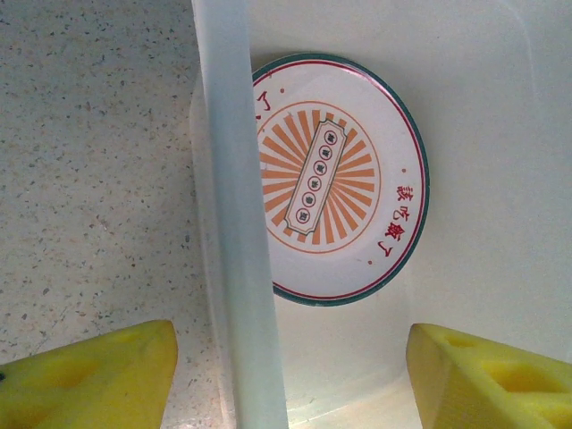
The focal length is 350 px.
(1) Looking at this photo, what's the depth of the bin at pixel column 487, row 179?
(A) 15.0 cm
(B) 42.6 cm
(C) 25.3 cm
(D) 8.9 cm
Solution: (C)
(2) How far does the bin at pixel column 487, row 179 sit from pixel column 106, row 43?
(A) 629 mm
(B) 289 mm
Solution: (B)
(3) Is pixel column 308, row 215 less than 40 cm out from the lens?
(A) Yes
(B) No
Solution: (A)
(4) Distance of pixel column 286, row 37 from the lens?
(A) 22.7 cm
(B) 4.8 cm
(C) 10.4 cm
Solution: (A)
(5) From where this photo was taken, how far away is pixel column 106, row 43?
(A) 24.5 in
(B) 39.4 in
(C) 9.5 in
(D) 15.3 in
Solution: (C)
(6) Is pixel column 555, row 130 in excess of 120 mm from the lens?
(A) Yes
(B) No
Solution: (A)
